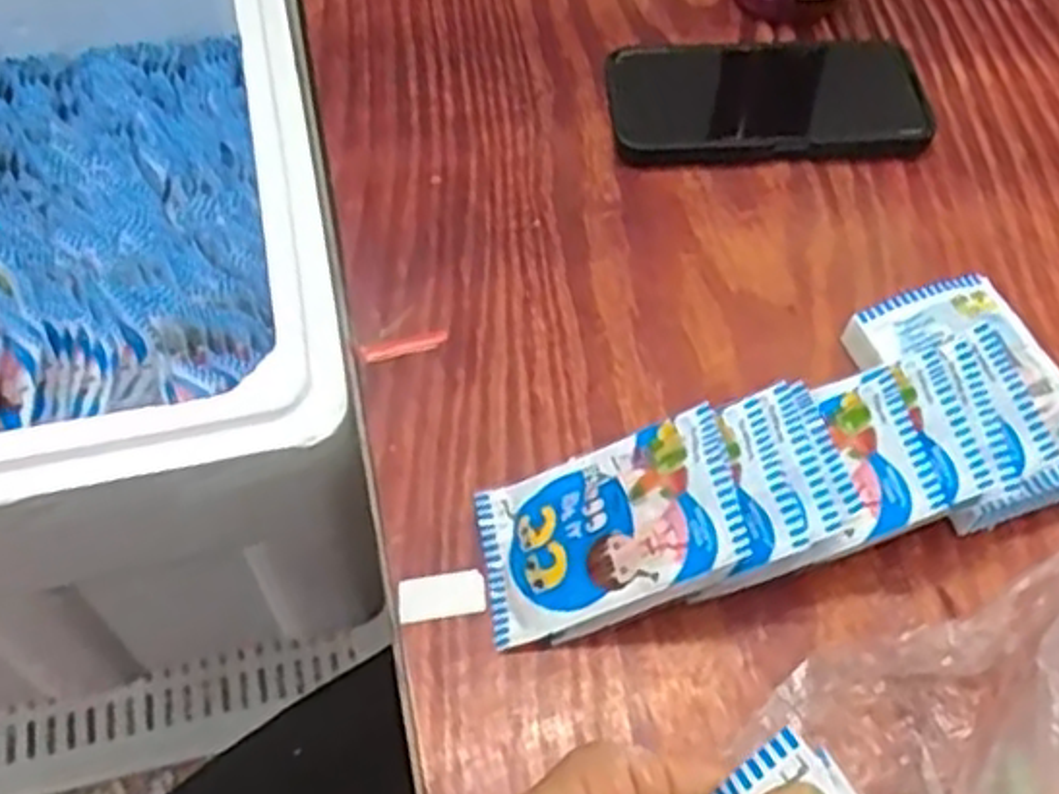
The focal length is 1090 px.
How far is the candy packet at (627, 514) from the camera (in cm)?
41.2
